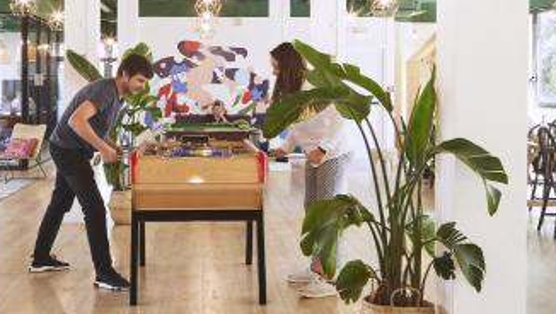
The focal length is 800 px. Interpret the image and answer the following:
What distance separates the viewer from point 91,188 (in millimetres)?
5602

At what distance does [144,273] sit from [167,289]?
52 cm

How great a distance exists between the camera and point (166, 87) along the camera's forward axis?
1609 cm

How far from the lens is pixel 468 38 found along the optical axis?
13.0 ft

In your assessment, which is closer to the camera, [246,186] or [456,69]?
[456,69]

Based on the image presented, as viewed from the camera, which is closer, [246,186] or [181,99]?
[246,186]

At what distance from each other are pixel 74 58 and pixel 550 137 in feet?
15.7

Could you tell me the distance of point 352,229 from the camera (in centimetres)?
793

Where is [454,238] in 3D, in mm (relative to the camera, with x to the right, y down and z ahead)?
(827, 374, 3940)

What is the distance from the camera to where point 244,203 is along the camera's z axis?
5304mm

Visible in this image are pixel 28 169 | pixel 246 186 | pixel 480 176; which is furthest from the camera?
pixel 28 169

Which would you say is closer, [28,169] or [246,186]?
[246,186]

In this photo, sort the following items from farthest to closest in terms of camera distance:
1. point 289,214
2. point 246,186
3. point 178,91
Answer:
point 178,91 → point 289,214 → point 246,186

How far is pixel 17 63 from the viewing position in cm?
1747

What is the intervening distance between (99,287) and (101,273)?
11 cm

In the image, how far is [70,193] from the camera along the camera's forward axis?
5.98 meters

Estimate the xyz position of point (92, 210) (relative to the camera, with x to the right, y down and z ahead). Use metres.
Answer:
(-1.29, 0.37, 5.54)

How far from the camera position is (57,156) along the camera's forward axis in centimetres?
564

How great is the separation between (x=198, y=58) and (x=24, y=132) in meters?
4.85

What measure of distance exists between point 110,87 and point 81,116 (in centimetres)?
33

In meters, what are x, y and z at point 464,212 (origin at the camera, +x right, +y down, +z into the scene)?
(0.90, 0.26, 4.06)

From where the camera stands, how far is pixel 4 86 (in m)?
17.5

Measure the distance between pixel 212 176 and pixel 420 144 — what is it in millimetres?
1621
